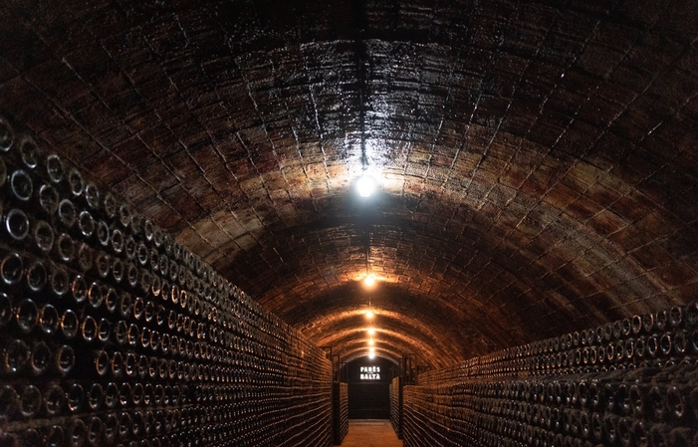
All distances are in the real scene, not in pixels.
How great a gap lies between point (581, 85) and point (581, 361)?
10.3 ft

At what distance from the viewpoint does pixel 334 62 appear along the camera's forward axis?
5.39 meters

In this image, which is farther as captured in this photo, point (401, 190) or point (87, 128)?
point (401, 190)

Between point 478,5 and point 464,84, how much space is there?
1156mm

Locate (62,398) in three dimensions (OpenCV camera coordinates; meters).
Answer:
(-1.54, 0.94, 3.46)

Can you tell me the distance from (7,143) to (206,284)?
3107 millimetres

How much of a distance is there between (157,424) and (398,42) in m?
3.44

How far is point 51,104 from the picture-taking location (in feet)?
16.2

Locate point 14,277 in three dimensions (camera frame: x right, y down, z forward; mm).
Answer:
(-1597, 257, 3086)

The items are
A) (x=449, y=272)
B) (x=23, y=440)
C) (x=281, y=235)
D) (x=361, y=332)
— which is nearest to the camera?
(x=23, y=440)

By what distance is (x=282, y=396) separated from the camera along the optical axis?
10789 mm

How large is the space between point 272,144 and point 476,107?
2228 millimetres

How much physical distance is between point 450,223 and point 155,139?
4.94 metres

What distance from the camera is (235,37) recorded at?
4.86 m

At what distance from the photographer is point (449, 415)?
423 inches

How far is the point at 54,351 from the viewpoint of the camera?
3.42 meters

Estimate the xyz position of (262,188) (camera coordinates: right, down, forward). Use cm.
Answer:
(-110, -44, 818)

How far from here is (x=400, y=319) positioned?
781 inches

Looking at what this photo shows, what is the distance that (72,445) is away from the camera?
3488mm

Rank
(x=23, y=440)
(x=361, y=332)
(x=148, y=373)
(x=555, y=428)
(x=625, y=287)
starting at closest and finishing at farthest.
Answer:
(x=23, y=440) → (x=148, y=373) → (x=555, y=428) → (x=625, y=287) → (x=361, y=332)

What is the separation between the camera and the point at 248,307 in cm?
786

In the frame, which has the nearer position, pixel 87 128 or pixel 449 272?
pixel 87 128

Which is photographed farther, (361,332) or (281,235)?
(361,332)
